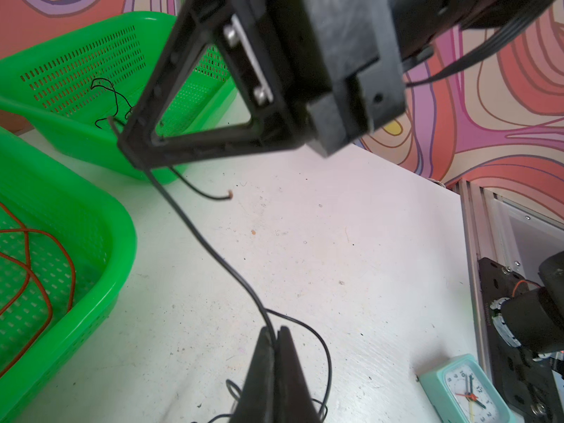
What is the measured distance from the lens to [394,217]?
42.2 cm

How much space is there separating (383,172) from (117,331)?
1.616 feet

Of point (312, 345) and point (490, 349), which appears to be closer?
point (312, 345)

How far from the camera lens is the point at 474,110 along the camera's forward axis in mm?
460

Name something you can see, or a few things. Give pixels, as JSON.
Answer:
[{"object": "thin black cable", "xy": [211, 252]}]

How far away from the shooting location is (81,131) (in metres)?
0.251

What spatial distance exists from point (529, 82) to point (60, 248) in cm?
71.8

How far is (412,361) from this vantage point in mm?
286

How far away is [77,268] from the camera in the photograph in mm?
251

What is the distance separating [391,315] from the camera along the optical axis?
31.3 centimetres

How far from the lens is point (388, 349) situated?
0.942 ft

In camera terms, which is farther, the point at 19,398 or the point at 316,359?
the point at 316,359

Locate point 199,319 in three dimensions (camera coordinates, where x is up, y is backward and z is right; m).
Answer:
(-0.110, -0.255, -0.090)

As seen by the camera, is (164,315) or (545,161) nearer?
(164,315)

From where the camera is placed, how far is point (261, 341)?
3.31 inches

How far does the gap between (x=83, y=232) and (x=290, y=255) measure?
0.782ft

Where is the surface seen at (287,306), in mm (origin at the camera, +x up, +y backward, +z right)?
(-107, -287, 5)

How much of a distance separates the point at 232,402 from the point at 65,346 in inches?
5.87
